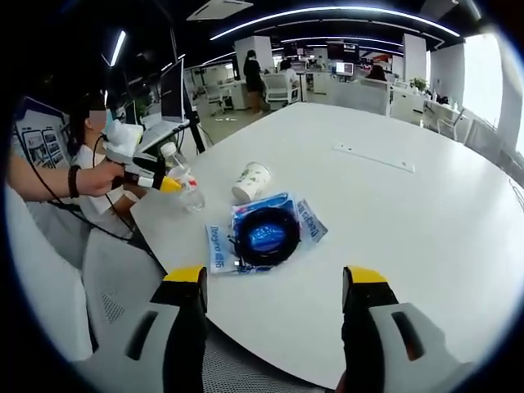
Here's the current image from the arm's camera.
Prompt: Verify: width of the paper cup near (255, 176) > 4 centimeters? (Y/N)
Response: Y

